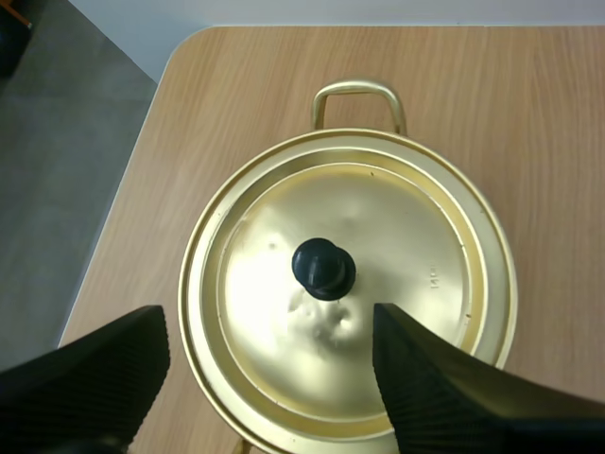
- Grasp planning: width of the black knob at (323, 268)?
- 3.2 cm.
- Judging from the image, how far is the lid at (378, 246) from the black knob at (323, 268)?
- 3.9 cm.
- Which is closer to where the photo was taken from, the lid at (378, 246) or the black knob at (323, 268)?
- The black knob.
